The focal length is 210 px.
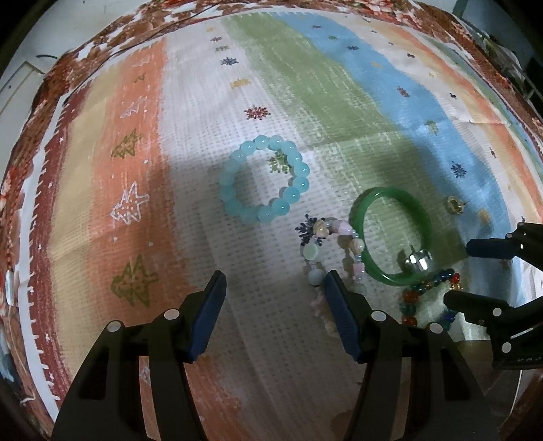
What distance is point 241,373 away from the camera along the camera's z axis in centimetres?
10.4

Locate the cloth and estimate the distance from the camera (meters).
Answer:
(190, 102), 0.177 meters

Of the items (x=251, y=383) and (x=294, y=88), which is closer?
(x=251, y=383)

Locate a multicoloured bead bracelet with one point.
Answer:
[428,292]

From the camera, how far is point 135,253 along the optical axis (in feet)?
0.42

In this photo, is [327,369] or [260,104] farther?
[260,104]

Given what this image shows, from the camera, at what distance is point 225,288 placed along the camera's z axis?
11.7 centimetres

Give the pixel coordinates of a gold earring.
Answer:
(455, 204)

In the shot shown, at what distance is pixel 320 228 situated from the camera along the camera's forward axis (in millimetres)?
136

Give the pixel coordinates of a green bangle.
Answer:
[390,234]

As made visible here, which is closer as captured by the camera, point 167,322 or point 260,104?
point 167,322

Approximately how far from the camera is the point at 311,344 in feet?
0.37

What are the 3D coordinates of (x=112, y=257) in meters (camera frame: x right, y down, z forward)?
(-0.129, 0.026, 0.127)

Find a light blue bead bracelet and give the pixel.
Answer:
(263, 185)

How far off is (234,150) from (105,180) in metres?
0.14

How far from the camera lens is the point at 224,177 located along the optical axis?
0.15 m

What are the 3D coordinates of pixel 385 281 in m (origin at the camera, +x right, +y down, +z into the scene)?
(0.076, 0.039, 0.125)

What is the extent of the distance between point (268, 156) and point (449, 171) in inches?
7.39

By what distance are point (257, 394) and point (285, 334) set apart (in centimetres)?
4.6

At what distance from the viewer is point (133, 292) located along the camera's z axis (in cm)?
11.9

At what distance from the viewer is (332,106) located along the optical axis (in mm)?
177

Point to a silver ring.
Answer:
(418, 260)

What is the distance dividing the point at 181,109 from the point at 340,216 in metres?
0.18
